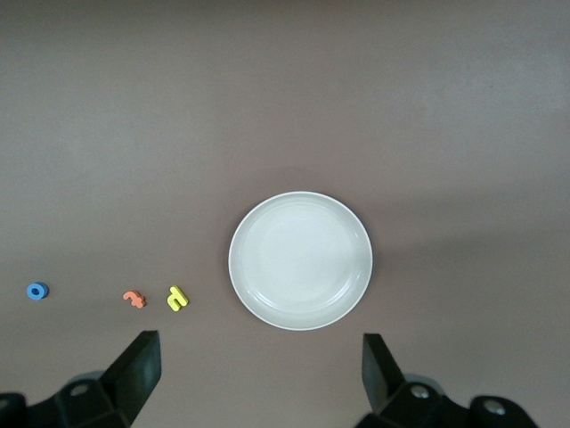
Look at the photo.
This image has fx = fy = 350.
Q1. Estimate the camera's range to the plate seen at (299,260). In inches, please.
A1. about 19.4 in

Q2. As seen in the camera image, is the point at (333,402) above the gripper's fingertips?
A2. no

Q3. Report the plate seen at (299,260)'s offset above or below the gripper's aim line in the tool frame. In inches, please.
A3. down 1.7 in

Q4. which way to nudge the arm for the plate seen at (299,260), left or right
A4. right

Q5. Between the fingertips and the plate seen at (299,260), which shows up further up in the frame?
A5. the plate seen at (299,260)

